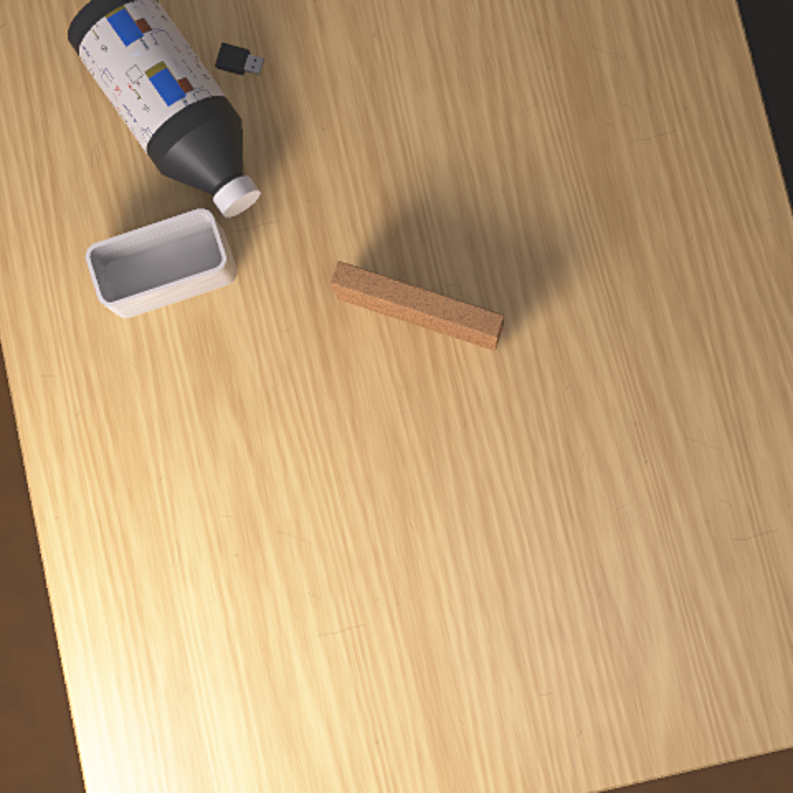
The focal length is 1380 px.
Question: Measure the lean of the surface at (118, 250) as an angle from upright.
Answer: 1°.

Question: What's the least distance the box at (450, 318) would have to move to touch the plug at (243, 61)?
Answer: 16 cm.

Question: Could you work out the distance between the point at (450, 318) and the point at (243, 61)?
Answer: 25 cm.

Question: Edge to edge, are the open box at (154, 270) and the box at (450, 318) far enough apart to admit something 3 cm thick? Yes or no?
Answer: Yes.

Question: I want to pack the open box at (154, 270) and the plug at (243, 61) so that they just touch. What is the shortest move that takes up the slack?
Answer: 11 cm.

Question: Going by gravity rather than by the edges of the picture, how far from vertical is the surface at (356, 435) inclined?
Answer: 90°.

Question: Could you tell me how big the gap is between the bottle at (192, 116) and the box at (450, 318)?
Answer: 8 cm.

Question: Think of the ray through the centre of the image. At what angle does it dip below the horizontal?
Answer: 82°.

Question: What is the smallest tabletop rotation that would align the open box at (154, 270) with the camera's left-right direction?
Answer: 19°.

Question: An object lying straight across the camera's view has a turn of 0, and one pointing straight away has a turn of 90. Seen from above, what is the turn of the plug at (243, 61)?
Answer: 16°.

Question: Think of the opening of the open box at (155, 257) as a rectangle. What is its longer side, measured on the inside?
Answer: 9 cm.

